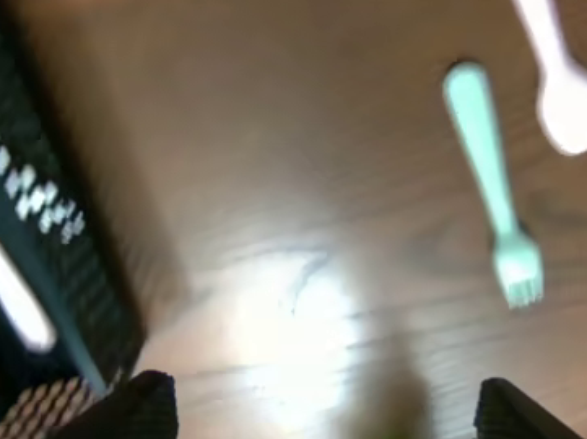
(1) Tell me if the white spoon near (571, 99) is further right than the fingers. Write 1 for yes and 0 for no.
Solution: 1
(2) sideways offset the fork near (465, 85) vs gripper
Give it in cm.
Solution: I'd say 8.0 cm right.
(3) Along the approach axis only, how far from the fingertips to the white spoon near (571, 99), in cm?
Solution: Around 23.1 cm to go.
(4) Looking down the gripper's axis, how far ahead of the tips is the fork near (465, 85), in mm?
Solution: Around 231 mm to go.
